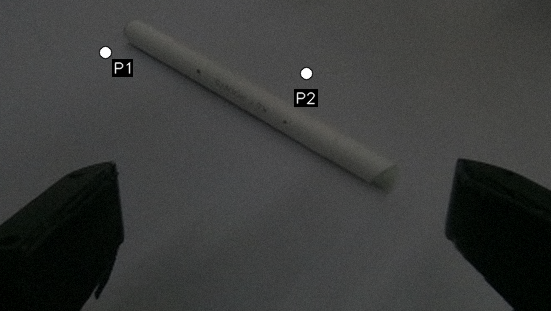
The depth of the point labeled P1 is 17 centimeters.
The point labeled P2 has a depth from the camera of 19 centimeters.
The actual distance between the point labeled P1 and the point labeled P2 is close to 10 centimeters.
